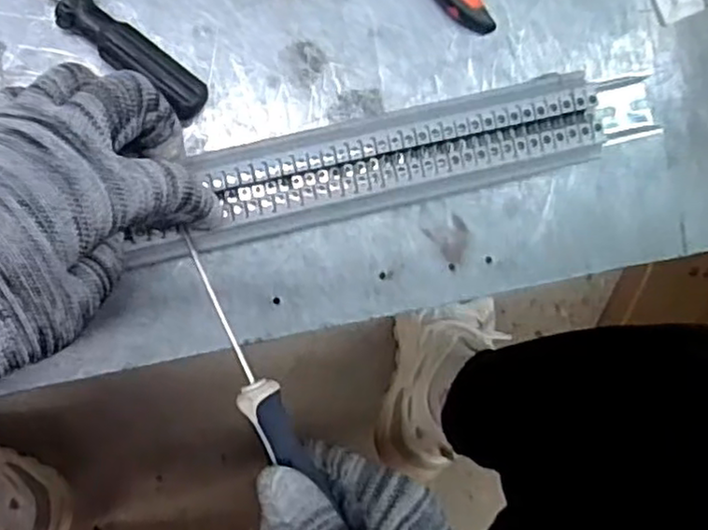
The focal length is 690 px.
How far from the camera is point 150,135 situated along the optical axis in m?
0.25

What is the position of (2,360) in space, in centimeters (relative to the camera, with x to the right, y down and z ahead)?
(-11.0, 3.0, 20.2)

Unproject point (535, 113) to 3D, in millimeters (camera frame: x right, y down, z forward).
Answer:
(79, -70, 329)

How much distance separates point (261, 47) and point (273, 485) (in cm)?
20.8

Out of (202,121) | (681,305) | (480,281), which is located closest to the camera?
(202,121)

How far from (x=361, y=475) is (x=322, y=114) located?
17.4cm

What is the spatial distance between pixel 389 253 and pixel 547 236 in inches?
3.37

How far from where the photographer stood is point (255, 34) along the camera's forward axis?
34.0 cm

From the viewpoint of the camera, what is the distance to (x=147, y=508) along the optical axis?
2.503 ft

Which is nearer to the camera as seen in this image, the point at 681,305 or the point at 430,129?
the point at 430,129

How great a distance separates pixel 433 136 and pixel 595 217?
0.12 metres

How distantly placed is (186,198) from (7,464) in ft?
1.74

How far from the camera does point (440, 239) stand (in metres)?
0.37

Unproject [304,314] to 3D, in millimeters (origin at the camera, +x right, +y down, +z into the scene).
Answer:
(-28, 25, 357)

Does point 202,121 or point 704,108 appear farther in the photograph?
point 704,108

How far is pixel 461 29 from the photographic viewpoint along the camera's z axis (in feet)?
1.20

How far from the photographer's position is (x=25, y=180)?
0.20 metres

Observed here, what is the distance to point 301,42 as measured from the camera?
1.134 ft

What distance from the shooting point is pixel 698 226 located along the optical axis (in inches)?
16.17

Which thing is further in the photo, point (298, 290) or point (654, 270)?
point (654, 270)

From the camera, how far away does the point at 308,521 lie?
26.4 centimetres

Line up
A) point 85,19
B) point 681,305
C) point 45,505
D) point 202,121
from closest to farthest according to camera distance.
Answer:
1. point 85,19
2. point 202,121
3. point 45,505
4. point 681,305

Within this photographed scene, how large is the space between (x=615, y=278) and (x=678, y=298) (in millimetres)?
79
